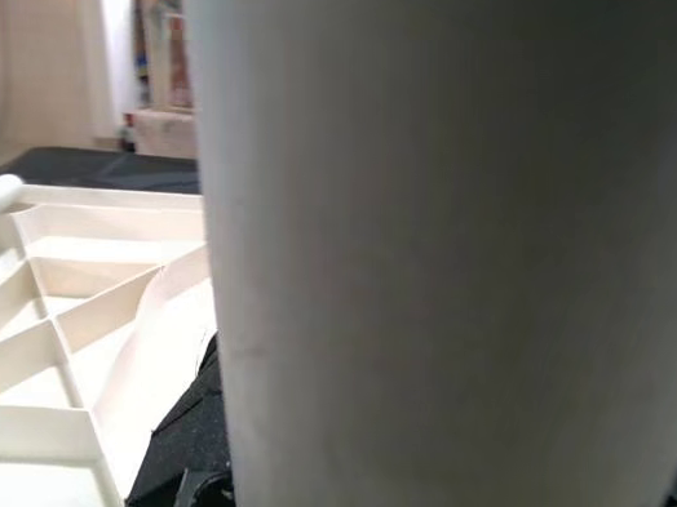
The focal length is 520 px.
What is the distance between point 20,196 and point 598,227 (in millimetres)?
484

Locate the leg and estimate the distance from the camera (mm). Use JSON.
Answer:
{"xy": [430, 253], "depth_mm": 43}

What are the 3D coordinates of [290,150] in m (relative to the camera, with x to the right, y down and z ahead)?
(-0.004, -0.008, 0.043)

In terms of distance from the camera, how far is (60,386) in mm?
258

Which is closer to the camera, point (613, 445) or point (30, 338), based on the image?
point (613, 445)

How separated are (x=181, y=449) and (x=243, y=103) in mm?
45

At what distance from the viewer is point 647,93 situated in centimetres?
3.8

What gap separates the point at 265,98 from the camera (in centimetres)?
4.3

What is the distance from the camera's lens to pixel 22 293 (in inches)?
12.79

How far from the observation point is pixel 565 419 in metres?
0.05

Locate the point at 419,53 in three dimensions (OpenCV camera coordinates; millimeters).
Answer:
(6, -14, 37)

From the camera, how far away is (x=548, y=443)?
0.05m

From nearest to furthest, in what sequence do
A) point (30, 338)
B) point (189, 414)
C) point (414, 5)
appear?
1. point (414, 5)
2. point (189, 414)
3. point (30, 338)

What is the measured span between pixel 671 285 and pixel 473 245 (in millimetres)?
18

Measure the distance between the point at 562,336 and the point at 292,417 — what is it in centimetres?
2.7

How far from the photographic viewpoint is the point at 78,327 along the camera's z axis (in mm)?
288

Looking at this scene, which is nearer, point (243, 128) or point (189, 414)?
point (243, 128)

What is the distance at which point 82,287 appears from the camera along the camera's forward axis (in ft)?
1.12
